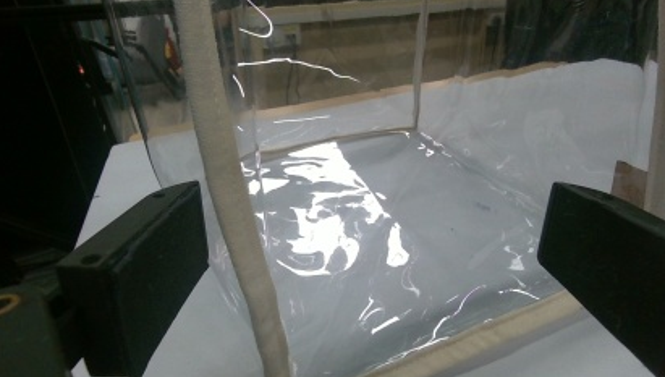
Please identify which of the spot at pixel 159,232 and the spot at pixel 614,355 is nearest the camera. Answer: The spot at pixel 159,232
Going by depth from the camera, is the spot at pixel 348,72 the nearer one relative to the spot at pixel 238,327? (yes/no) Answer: No
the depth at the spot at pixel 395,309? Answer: 0.183 metres
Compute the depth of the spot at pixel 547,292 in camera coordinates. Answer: 0.189 metres
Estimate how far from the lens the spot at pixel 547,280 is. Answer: 0.194 metres
